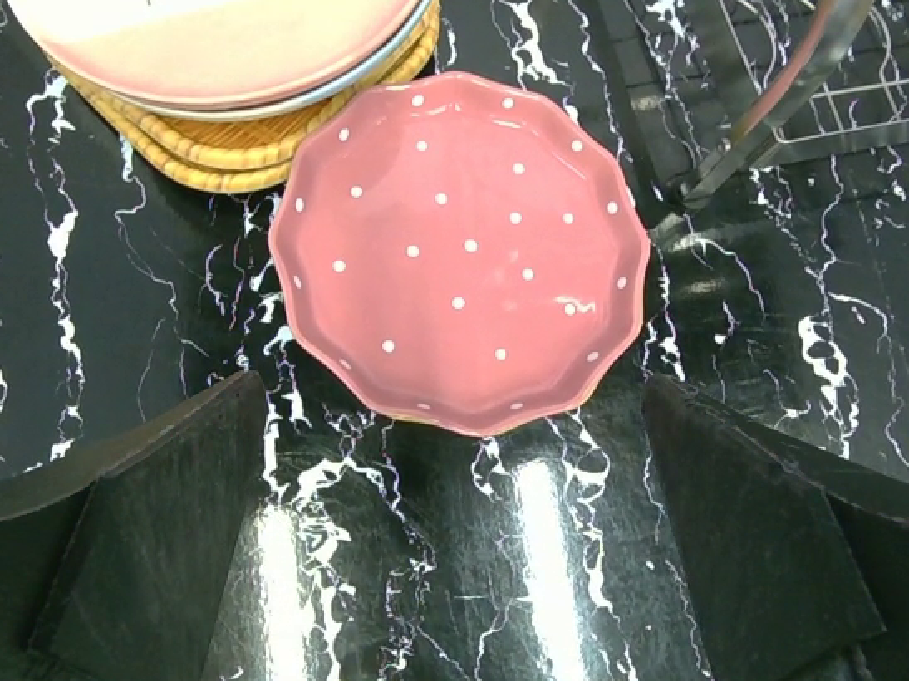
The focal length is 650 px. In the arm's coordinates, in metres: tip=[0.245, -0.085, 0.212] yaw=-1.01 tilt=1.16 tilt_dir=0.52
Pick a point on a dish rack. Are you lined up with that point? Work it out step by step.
Dish rack: pixel (843, 22)
Going straight down, the gripper lands at: (426, 457)
Error right in the image ≈ 0.154 m
Error up in the image ≈ 0.161 m
Image right, in the arm's axes = (cos(yaw), sin(yaw)) = (cos(-1.01), sin(-1.01)) = (0.532, -0.847)
Image up, in the arm's axes = (-sin(yaw), cos(yaw)) = (0.847, 0.532)
Move = error right · image right + error up · image up = 0.154 · (0.532, -0.847) + 0.161 · (0.847, 0.532) = (0.218, -0.045) m
Target = tip + move = (0.245, -0.085) + (0.218, -0.045) = (0.463, -0.130) m
Length of the move = √(0.218² + (-0.045)²) = 0.223 m
Lined up (within 0.02 m)? 0.223 ≥ 0.02, so no
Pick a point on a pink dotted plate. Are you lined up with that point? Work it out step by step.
Pink dotted plate: pixel (459, 244)
Going straight down, the gripper lands at: (426, 457)
Error right in the image ≈ 0.013 m
Error up in the image ≈ 0.110 m
Image right, in the arm's axes = (cos(yaw), sin(yaw)) = (cos(-1.01), sin(-1.01)) = (0.532, -0.847)
Image up, in the arm's axes = (-sin(yaw), cos(yaw)) = (0.847, 0.532)
Move = error right · image right + error up · image up = 0.013 · (0.532, -0.847) + 0.110 · (0.847, 0.532) = (0.100, 0.048) m
Target = tip + move = (0.245, -0.085) + (0.100, 0.048) = (0.345, -0.037) m
Length of the move = √(0.100² + 0.048²) = 0.111 m
Lined up (within 0.02 m)? 0.111 ≥ 0.02, so no
